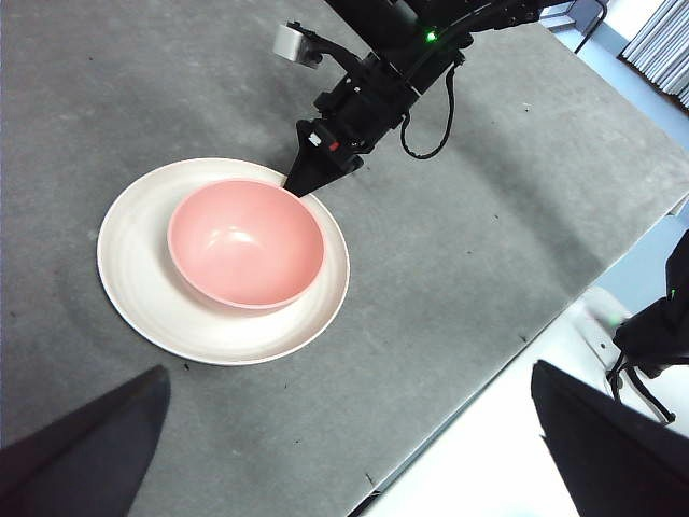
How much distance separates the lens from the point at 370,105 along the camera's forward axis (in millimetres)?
424

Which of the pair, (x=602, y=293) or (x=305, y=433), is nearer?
(x=305, y=433)

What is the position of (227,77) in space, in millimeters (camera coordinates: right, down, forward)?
(-144, -210, 567)

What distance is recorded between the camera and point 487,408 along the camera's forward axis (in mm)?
432

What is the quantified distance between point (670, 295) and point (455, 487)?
272 millimetres

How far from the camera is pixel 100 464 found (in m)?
0.095

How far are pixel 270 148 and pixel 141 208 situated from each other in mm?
161

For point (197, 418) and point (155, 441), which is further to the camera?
point (197, 418)

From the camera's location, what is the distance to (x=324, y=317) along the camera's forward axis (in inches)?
16.30

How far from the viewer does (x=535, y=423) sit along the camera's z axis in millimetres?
440

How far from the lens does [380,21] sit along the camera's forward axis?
38.8cm

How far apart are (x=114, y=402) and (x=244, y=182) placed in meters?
0.346

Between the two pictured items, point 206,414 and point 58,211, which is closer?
point 206,414

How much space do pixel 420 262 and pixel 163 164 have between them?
0.270 meters

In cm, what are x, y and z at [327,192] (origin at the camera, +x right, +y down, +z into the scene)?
(-2.6, -7.1, 51.7)

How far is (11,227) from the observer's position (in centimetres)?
38.2

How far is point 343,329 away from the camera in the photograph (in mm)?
431

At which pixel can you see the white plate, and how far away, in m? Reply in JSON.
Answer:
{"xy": [135, 291], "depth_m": 0.376}

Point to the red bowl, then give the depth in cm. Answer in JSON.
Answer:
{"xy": [245, 242], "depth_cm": 43.7}
